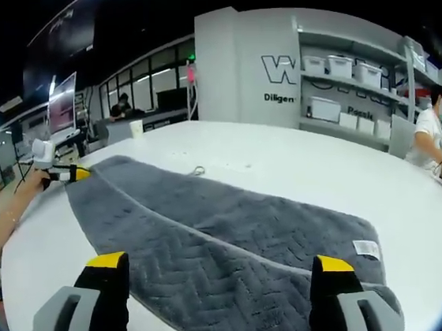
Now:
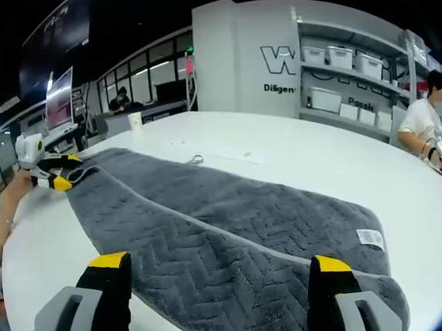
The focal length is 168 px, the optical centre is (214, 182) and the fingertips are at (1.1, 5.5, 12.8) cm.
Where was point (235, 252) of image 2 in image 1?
[236, 263]
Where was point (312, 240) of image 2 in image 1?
[309, 252]
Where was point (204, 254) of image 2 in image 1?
[206, 264]
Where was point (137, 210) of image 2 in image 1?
[141, 220]
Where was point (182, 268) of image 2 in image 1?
[185, 277]
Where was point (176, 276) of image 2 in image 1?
[179, 285]
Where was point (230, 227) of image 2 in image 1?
[231, 239]
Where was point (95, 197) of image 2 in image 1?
[98, 205]
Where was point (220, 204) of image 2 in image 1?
[222, 216]
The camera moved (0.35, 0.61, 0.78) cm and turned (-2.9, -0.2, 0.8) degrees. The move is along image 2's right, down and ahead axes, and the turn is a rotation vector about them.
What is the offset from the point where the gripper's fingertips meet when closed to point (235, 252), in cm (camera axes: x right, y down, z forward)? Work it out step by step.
In image 1: (236, 263)
Lens distortion: small
With the camera's turn undone = (236, 263) rotated by (2.9, 0.2, -0.8) degrees = (237, 252)
Parallax in x = 237 - 235 = 2 px, too small to triangulate
Depth by eye ≈ 15.5 cm
Right of the camera ≈ 2.0 cm
Down from the camera ≈ 7.0 cm
From the fingertips = (right, down, depth) - fingertips = (2.0, 7.0, 15.5) - (1.1, 5.5, 12.8) = (0.9, 1.5, 2.7) cm
Between the fingers? no
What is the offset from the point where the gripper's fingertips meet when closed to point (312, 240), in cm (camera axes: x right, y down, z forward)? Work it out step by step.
In image 1: (309, 252)
Lens distortion: too large to triangulate
Depth by eye ≈ 15.3 cm
Right of the camera ≈ 10.6 cm
Down from the camera ≈ 6.4 cm
From the fingertips = (right, down, depth) - fingertips = (10.6, 6.4, 15.3) - (1.1, 5.5, 12.8) = (9.5, 0.9, 2.5) cm
Between the fingers? no
